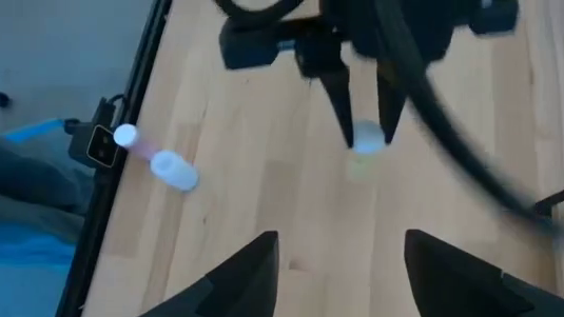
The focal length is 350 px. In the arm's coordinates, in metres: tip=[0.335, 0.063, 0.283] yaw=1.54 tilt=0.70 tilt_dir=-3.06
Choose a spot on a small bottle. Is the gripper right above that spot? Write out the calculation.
Small bottle: at (172, 169)
Where the gripper would land: (348, 292)
Gap right in the picture ≈ -0.190 m
Gap up in the picture ≈ 0.128 m
Picture right, in the arm's axes = (cos(yaw), sin(yaw)) = (cos(1.54), sin(1.54)) = (0.031, 1.000)
Picture up, in the arm's axes = (-sin(yaw), cos(yaw)) = (-1.000, 0.031)
Move = gap right × picture right + gap up × picture up = -0.190 × (0.031, 1.000) + 0.128 × (-1.000, 0.031) = (-0.134, -0.186) m
New position = tip + move = (0.335, 0.063) + (-0.134, -0.186) = (0.201, -0.123) m
Length of the move = √((-0.134)² + (-0.186)²) = 0.229 m
Lined up (within 0.02 m)? 0.229 ≥ 0.02, so no
